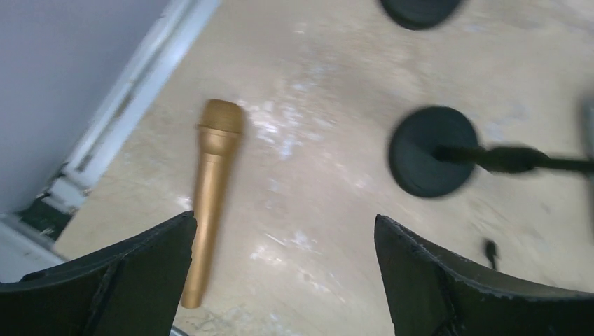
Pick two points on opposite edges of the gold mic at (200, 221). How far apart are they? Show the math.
Physical size ≈ 22.9 cm
Edge pixels: (184, 306), (225, 101)
Size in the image = √((225 − 184)² + (306 − 101)²) = 209 px
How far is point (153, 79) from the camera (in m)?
0.345
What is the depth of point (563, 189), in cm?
37.0
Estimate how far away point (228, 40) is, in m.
0.332
